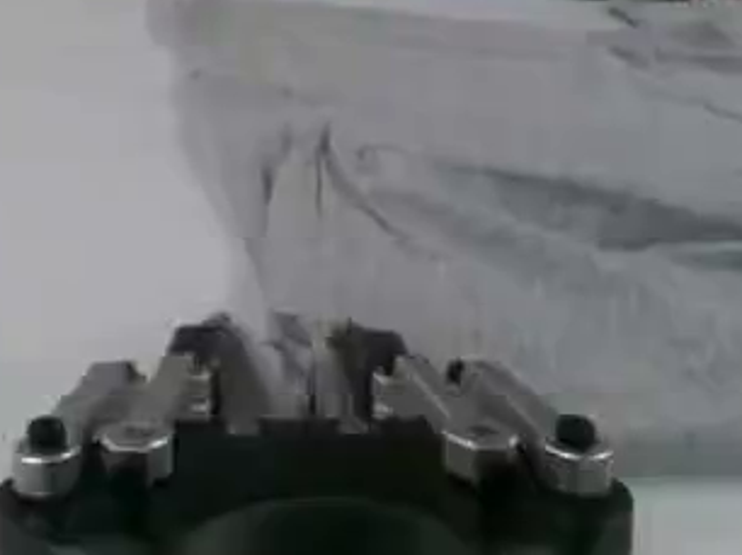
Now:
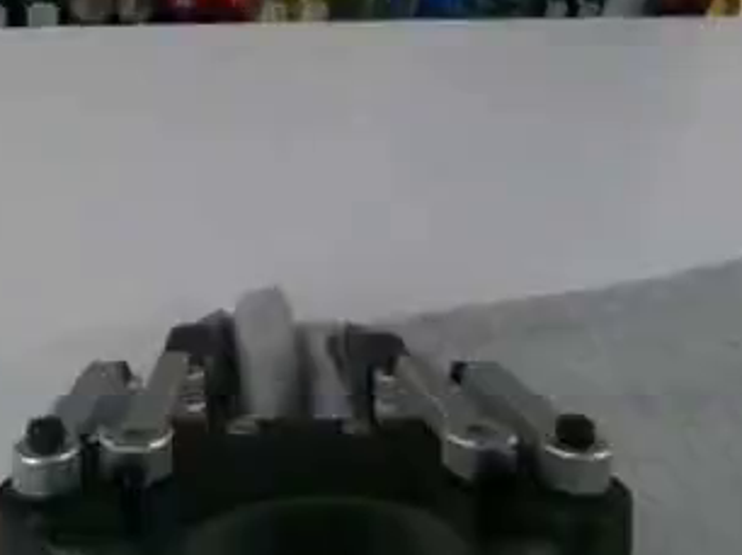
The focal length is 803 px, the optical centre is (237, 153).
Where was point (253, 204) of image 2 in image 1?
[167, 75]
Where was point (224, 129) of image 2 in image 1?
[161, 29]
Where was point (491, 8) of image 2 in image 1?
hidden
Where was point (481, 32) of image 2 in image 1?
out of view
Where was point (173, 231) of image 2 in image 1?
[99, 82]
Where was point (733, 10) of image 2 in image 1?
out of view
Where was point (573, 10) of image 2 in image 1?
hidden
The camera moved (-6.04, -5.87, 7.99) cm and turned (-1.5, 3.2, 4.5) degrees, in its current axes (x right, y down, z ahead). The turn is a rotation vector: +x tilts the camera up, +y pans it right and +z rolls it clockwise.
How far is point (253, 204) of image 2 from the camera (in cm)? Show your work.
Same point in image 1: (167, 75)
Lens distortion: small
With the camera's turn undone = (167, 75) rotated by (1.5, -3.2, -4.5) degrees = (115, 61)
Disparity in y = 61 − 204 = -143 px
Pixels from centre = 61 − 153 = -92 px
Depth = (focal length × move down − pixels from centre × move ahead) / disparity = (803 × (-5.87) − (-92) × 7.99) / (-143) = (-4713.61 − (-735.08)) / (-143) = -3978.53 / (-143) = 27.8 cm
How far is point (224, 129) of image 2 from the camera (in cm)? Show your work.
Same point in image 1: (161, 29)
Lens distortion: small
With the camera's turn undone = (161, 29) rotated by (1.5, -3.2, -4.5) degrees = (105, 15)
Disparity in x = 105 − 224 = -119 px
Pixels from centre = 105 − 237 = -132 px
Depth = (focal length × move right − pixels from centre × move ahead) / disparity = (803 × (-6.04) − (-132) × 7.99) / (-119) = (-4850.12 − (-1054.68)) / (-119) = -3795.44 / (-119) = 31.9 cm
